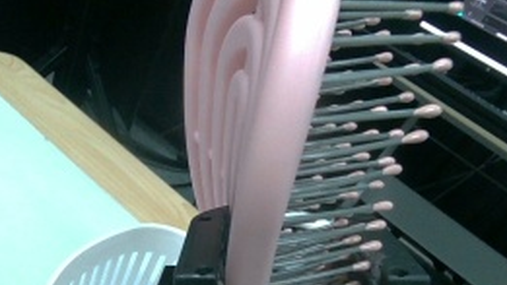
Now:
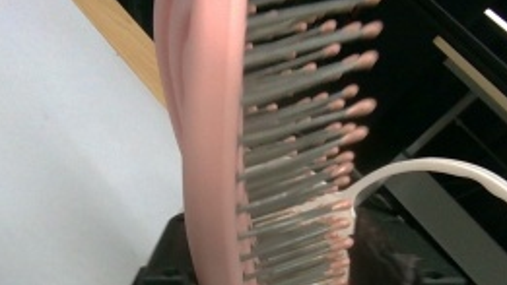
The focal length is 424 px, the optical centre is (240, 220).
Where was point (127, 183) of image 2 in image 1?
[53, 259]
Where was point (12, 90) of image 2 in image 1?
out of view
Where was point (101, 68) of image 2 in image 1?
[29, 155]
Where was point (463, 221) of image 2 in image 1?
[443, 223]
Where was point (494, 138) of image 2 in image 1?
[455, 139]
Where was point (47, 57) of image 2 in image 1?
out of view
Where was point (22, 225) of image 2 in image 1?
out of view
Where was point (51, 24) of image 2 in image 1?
out of view
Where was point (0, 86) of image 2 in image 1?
out of view
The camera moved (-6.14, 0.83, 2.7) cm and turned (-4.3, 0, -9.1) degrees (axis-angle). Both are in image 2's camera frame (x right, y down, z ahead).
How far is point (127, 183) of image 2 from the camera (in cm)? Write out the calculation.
Match in image 1: (53, 259)
Lens distortion: small
With the camera's turn undone = (53, 259) rotated by (4.3, 0, 9.1) degrees = (52, 197)
Shift in x = 52 − 127 = -75 px
Pixels from centre = 52 − 240 = -188 px
Depth = (focal length × move right − pixels from centre × move ahead) ÷ shift = (424 × (-6.14) − (-188) × 2.7) ÷ (-75) = (-2603.36 − (-507.6)) ÷ (-75) = -2095.76 ÷ (-75) = 27.9 cm
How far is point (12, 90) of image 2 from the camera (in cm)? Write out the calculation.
Match in image 1: out of view, so can't triangulate
Estimated depth ≈ 27.0 cm
